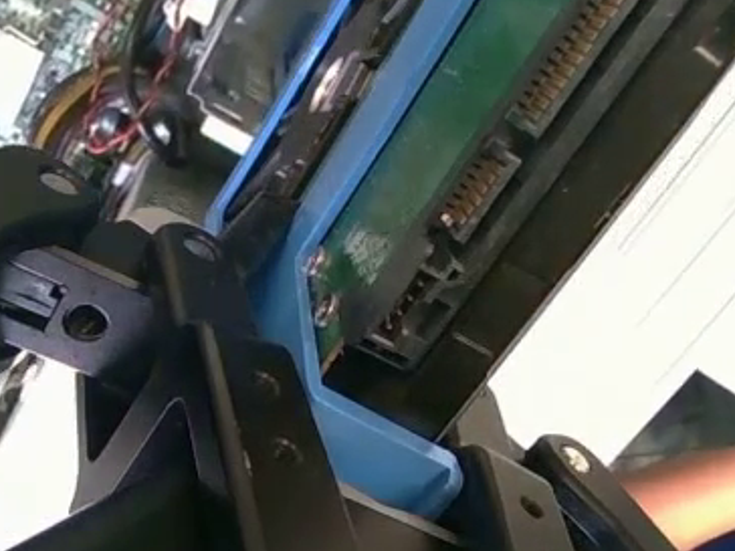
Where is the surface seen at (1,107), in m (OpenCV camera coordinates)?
(-0.178, -0.082, 0.374)

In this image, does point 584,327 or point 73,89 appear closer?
point 73,89

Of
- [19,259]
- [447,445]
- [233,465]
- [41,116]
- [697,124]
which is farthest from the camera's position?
[697,124]

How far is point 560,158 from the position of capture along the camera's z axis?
0.108m

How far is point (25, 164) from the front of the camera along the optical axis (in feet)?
0.348

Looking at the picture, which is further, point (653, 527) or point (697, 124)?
point (697, 124)

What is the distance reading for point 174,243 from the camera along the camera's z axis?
0.114 meters

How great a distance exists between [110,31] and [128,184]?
7.5cm

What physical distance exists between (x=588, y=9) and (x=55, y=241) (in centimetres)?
7.5

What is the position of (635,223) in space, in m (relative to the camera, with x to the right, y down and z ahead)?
(0.158, -0.031, 0.493)

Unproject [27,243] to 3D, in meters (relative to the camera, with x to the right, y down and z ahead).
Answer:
(-0.043, -0.004, 0.097)

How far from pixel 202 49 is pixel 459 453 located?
248 mm

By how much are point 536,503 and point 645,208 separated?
41.6cm

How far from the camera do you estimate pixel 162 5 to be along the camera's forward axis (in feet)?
1.098

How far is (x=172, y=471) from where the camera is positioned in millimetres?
83

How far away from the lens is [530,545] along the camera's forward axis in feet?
0.311

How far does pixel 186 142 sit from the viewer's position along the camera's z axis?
340 mm

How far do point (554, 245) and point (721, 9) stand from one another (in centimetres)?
3.5

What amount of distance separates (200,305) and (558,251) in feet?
0.160

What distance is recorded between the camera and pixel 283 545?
2.80 inches

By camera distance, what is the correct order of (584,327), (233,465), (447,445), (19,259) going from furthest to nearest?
(584,327) → (447,445) → (19,259) → (233,465)

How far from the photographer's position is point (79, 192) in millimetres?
107

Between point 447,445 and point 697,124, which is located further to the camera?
point 697,124
